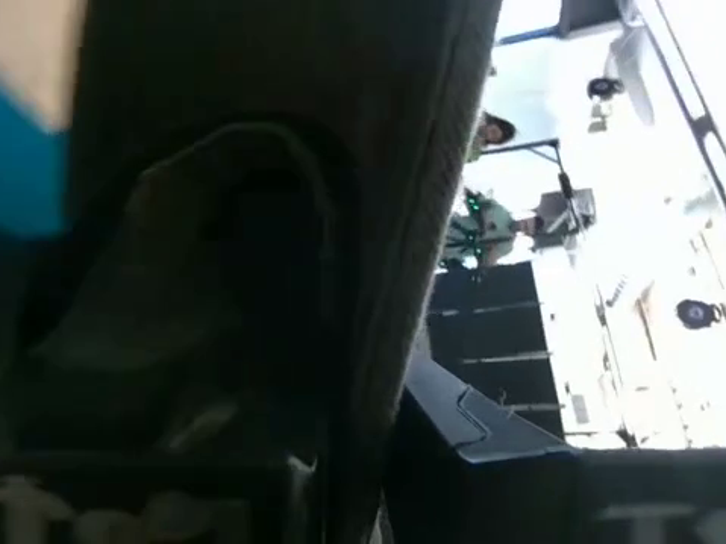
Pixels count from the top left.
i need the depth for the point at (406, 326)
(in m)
0.08

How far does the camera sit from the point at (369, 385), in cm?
8

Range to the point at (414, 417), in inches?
3

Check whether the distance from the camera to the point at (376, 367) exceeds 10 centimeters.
no

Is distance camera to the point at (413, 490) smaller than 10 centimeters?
yes

